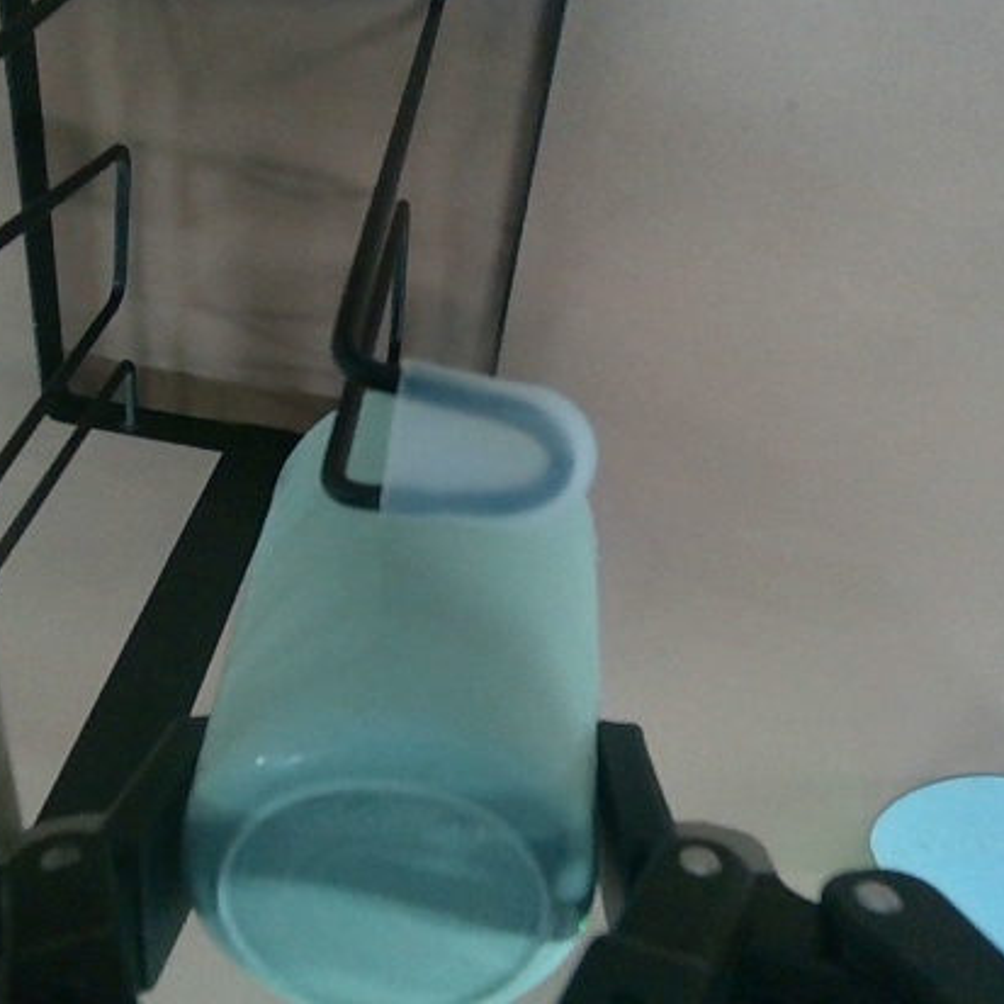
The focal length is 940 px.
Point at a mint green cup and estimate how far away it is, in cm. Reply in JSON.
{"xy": [397, 686], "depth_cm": 12.5}
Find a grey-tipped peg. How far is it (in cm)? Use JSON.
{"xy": [470, 448], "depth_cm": 11.0}
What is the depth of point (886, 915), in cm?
10.1
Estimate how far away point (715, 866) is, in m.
0.112
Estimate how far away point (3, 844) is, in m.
0.124
